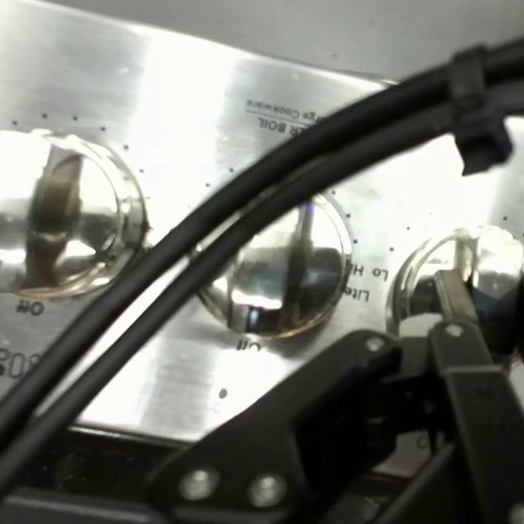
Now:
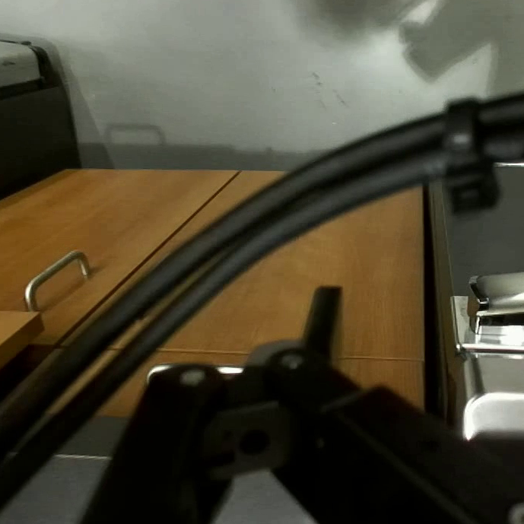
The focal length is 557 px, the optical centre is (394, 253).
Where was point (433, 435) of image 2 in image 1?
on the gripper
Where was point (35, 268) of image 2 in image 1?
out of view
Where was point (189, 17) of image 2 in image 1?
out of view
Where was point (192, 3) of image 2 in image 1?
out of view
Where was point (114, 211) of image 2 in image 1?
out of view
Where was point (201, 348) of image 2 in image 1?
out of view
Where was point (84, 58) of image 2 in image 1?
out of view
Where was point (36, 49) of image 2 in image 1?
out of view
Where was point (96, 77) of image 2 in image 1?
out of view
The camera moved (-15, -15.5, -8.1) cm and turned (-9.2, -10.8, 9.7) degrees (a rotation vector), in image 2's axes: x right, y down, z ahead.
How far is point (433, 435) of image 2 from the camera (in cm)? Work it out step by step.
Same point in image 1: it moves with the camera, so can't triangulate
Estimated depth ≈ 8.9 cm
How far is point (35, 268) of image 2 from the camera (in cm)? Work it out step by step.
Same point in image 1: out of view, so can't triangulate
Estimated depth ≈ 70.8 cm
